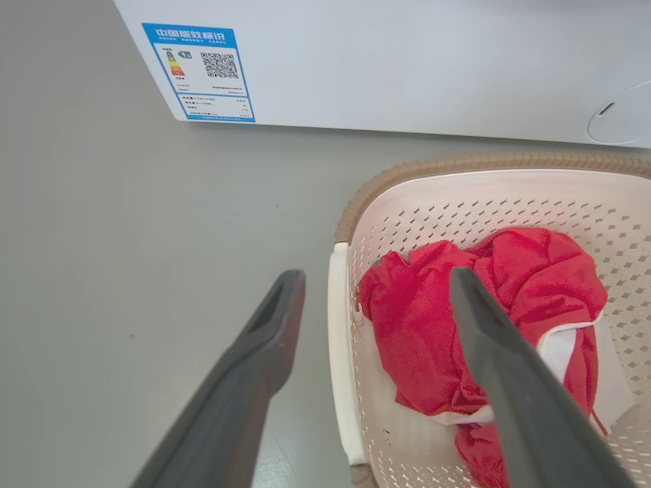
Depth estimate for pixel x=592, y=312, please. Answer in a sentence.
That's 25.7 cm.
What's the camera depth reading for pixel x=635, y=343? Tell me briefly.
28.9 cm, roughly.
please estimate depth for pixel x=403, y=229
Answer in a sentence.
The camera is 29.8 cm from pixel x=403, y=229.
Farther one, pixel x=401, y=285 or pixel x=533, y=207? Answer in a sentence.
It would be pixel x=401, y=285.
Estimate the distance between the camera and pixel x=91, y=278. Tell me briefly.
36.7 cm.
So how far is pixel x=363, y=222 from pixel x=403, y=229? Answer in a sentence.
It's about 6.0 cm.
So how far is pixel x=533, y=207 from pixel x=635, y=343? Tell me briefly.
Roughly 16.2 cm in a straight line.
